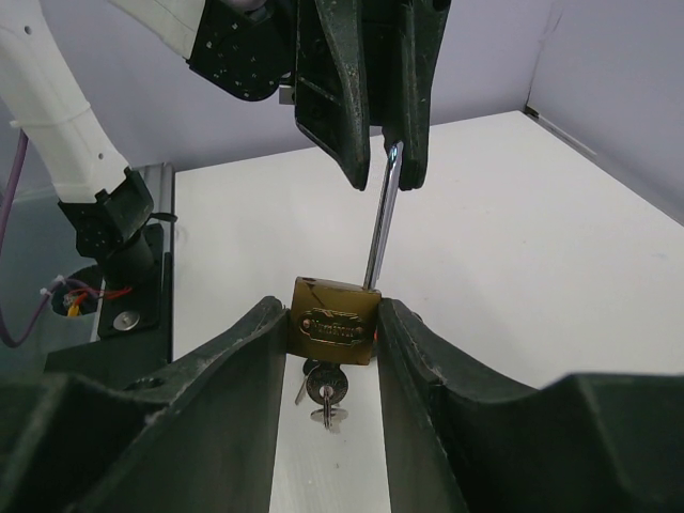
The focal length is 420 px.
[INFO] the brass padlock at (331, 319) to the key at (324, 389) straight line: 0.026 m
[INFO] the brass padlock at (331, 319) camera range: 0.141 m
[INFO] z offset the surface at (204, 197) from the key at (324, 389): 0.548 m
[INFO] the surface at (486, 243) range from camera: 0.578 m
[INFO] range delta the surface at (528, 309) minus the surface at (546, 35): -0.307 m
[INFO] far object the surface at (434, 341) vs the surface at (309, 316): the surface at (309, 316)
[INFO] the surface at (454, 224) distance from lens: 0.608 m
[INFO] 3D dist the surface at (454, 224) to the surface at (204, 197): 0.403 m
